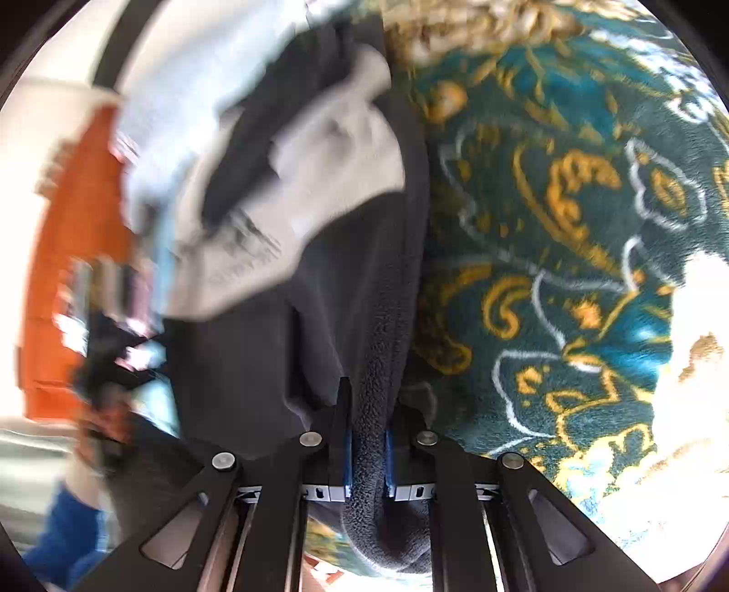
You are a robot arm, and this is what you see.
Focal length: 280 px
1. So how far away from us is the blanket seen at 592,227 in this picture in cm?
Close to 9 centimeters.
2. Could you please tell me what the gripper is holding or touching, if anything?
Dark grey soft fabric
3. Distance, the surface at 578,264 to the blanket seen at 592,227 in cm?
~2 centimeters
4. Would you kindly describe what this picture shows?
A two-fingered black gripper is at the edge of a dark grey and pale fabric item lying on a teal floral-patterned textile, with a blurry orange-brown piece of furniture and part of a person in blue at the left.
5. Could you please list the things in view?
There is a black gripper, a dark grey and pale fabric item, a floral textile, a pale blue cloth, an orange-brown piece of furniture, and part of a person in blue.
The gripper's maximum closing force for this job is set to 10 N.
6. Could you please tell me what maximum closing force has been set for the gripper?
The maximum closing force is set to 10 N.
